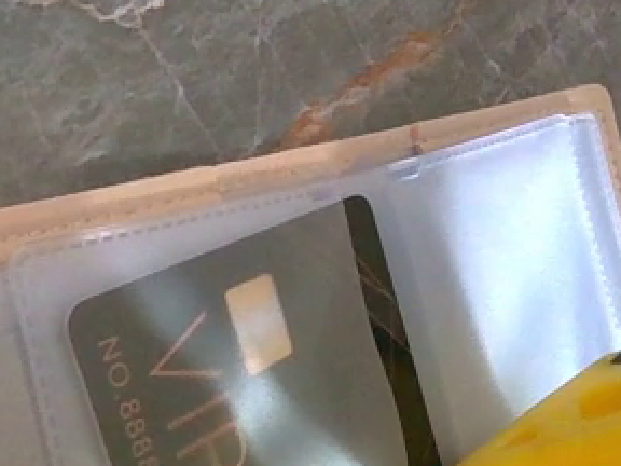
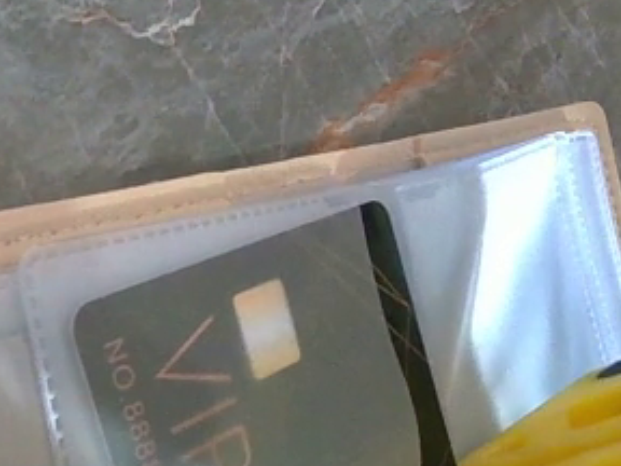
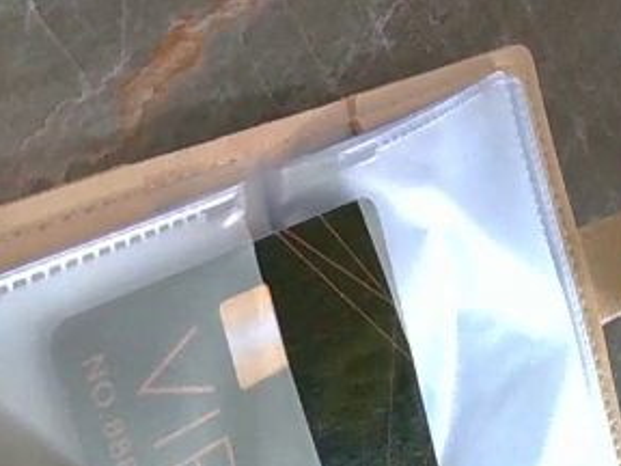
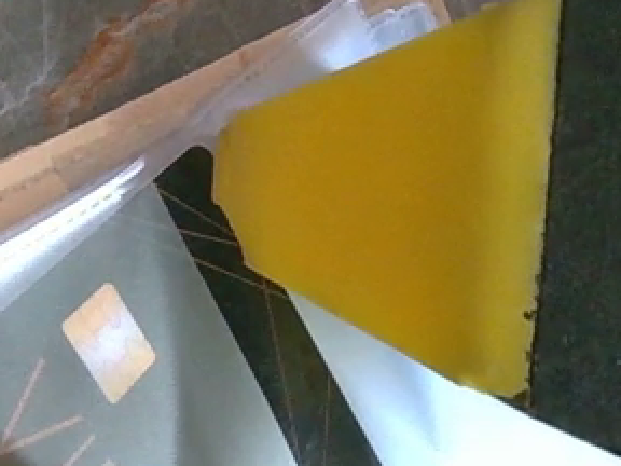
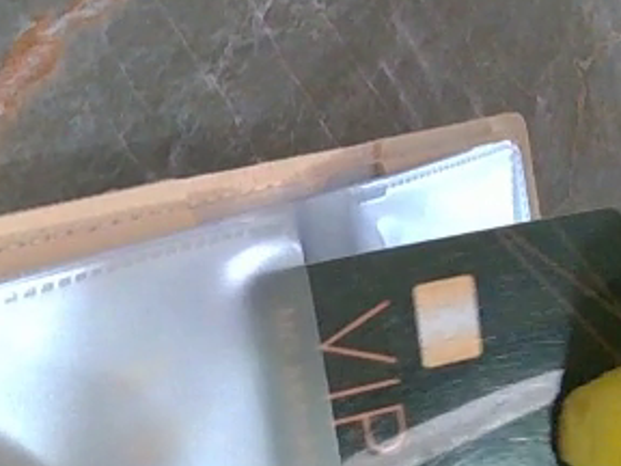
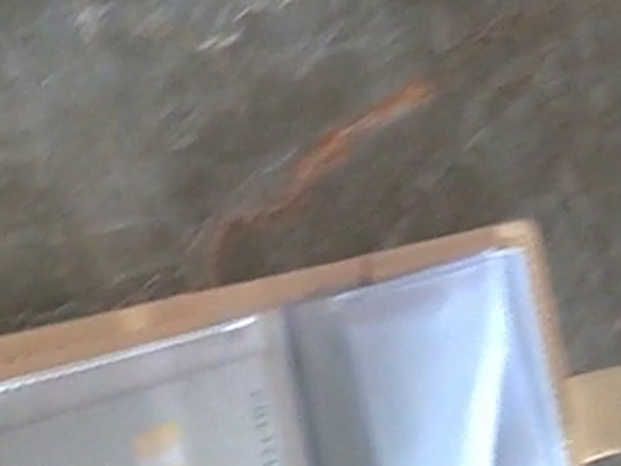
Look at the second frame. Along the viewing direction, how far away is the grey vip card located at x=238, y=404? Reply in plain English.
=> In camera coordinates, the grey vip card located at x=238, y=404 has a depth of 10.5cm.
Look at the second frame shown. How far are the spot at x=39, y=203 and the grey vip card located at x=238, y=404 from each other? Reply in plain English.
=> As the crow flies, the spot at x=39, y=203 to the grey vip card located at x=238, y=404 is 3.4cm.
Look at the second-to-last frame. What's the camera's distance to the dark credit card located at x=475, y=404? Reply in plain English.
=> Relative to the camera, the dark credit card located at x=475, y=404 sits at a depth of 11.1cm.
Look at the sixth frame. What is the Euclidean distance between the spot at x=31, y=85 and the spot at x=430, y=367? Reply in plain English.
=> The distance from the spot at x=31, y=85 to the spot at x=430, y=367 is 9.6cm.
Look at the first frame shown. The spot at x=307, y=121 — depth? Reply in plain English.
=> From the lens, the spot at x=307, y=121 is about 13.1cm away.
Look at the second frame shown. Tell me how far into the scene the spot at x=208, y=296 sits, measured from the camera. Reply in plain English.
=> Relative to the camera, the spot at x=208, y=296 sits at a depth of 10.5cm.
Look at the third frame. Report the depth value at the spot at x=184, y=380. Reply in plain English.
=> The spot at x=184, y=380 sits 9.5cm from the camera.
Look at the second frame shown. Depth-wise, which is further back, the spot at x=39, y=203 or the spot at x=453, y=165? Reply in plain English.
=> Given the spot at x=39, y=203 and the spot at x=453, y=165, the farther one from the lens is the spot at x=453, y=165.
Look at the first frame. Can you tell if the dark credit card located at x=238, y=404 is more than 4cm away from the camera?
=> yep
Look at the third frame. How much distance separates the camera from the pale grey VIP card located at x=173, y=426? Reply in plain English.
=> The photo places the pale grey VIP card located at x=173, y=426 at a depth of 9.3cm.
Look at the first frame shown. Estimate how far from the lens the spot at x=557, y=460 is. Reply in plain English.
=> By my estimate, the spot at x=557, y=460 is 11.9cm from the camera.
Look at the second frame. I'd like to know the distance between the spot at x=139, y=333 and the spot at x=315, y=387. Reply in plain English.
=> distance from the spot at x=139, y=333 to the spot at x=315, y=387 is roughly 2.8cm
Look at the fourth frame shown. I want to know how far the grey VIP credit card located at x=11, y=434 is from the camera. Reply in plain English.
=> The z-distance from the camera to the grey VIP credit card located at x=11, y=434 is 8.9cm.
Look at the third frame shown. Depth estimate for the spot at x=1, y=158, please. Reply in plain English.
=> The spot at x=1, y=158 has a depth from the camera of 9.6cm.
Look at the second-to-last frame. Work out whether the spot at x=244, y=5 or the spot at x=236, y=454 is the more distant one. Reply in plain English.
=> Between the spot at x=244, y=5 and the spot at x=236, y=454, the more distant from the lens is the spot at x=244, y=5.
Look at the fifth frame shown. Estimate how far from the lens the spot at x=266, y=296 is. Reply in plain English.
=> Relative to the camera, the spot at x=266, y=296 sits at a depth of 10.4cm.
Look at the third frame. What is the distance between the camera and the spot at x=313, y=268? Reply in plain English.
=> From where the picture was taken, the spot at x=313, y=268 is about 11.0cm away.
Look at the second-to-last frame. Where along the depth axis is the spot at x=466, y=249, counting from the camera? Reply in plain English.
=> Measured from the camera, the spot at x=466, y=249 is 10.9cm away.
